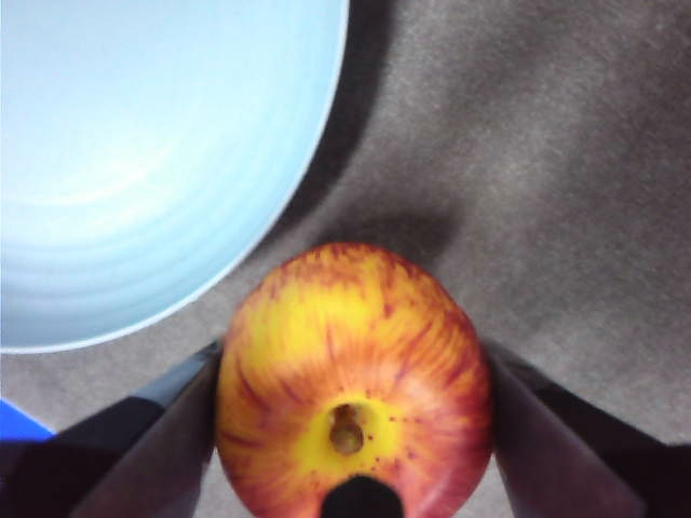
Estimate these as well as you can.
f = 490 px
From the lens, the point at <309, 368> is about 0.095 meters away.
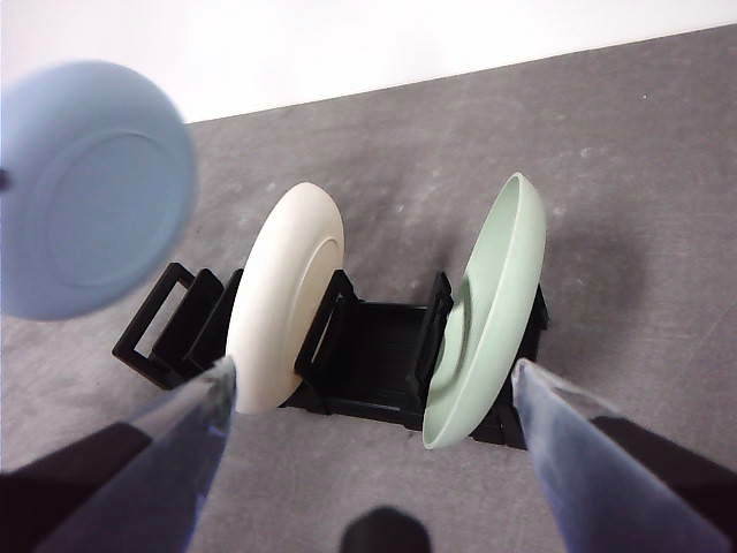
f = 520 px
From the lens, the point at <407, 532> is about 0.385 meters away.
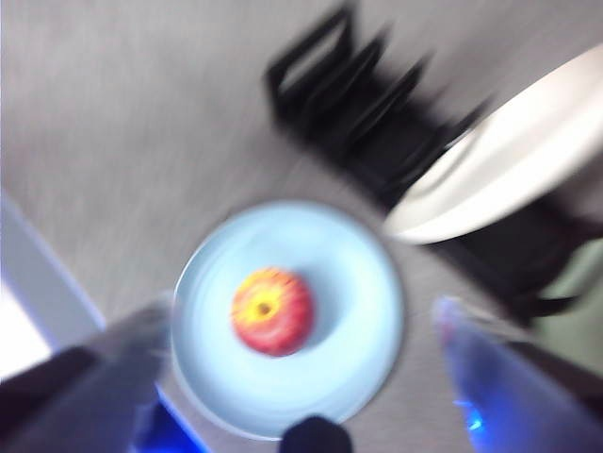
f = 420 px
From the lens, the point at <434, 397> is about 0.098 meters away.
